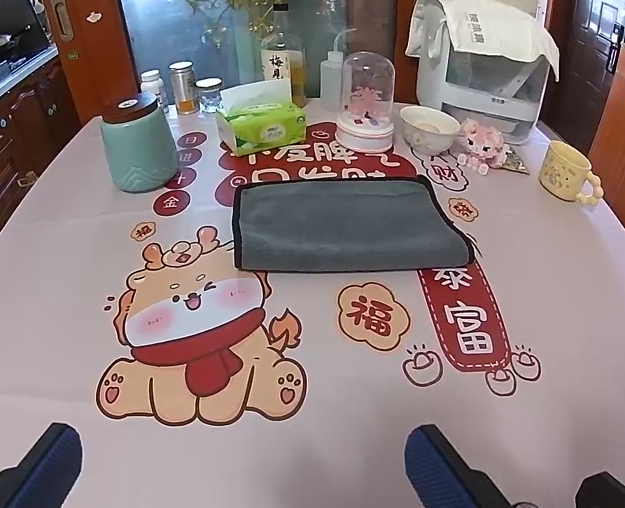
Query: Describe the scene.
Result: A table is covered with a pale pink cloth printed with a cartoon animal in a red scarf and red Chinese lettering. A folded grey cloth with dark edging lies near the middle, and household items such as a canister, tissues, a bowl and a mug stand along the back. Dark gripper parts show at the bottom edge, and wooden furniture is visible behind the table.
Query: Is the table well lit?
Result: Yes, fairly evenly lit
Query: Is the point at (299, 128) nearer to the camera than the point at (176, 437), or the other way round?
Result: The point at (176, 437)
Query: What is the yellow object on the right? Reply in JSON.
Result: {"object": "mug"}
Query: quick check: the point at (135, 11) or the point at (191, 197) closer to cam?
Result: The point at (191, 197)
